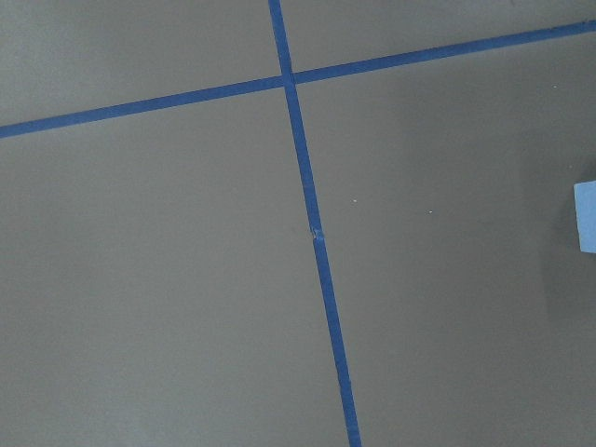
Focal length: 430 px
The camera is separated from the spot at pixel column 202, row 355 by 37.0 cm.
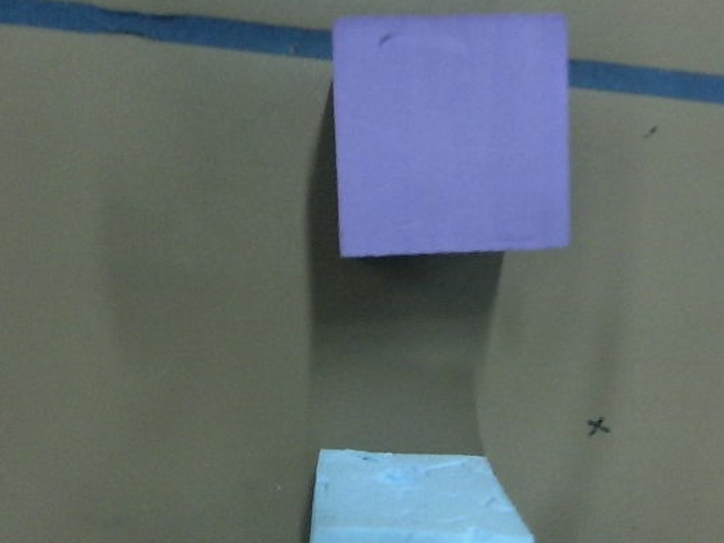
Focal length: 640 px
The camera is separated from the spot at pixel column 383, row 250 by 16.4 cm.
